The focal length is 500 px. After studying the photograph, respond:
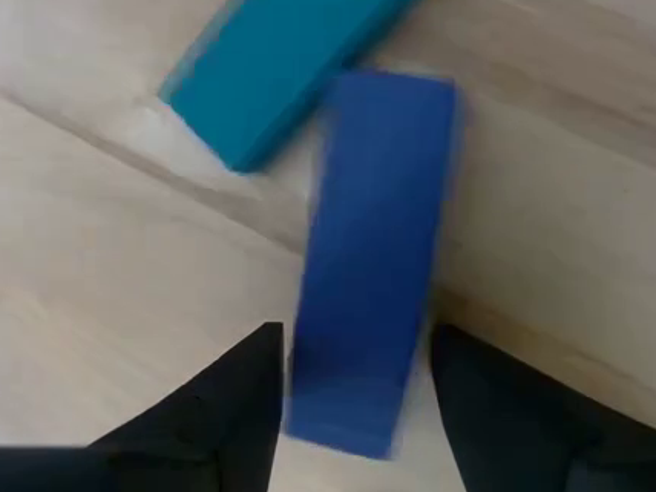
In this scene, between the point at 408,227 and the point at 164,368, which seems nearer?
the point at 408,227

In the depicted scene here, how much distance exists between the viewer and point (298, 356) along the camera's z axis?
0.093 metres

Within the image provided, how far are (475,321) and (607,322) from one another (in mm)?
24

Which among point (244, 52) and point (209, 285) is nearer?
point (244, 52)

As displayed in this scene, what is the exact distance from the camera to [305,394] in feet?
0.305

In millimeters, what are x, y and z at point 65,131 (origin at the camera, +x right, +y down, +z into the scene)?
(-64, -28, 121)

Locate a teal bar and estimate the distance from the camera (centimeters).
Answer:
[288,49], 9.3 centimeters

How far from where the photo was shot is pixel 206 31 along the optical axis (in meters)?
0.108

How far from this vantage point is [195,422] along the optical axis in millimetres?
63

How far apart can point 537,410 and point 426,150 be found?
1.73 inches

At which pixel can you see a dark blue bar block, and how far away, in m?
(371, 256), 0.088 m

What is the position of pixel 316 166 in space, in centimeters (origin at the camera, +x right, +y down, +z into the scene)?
(-0.2, -1.7, 10.5)

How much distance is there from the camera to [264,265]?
111 millimetres

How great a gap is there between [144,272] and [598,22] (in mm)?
108

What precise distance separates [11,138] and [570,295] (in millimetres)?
136

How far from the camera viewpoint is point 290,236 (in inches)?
4.29

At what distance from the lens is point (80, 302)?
4.96 inches

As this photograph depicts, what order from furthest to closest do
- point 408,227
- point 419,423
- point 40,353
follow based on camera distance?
point 40,353
point 419,423
point 408,227

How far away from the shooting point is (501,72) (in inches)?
3.71
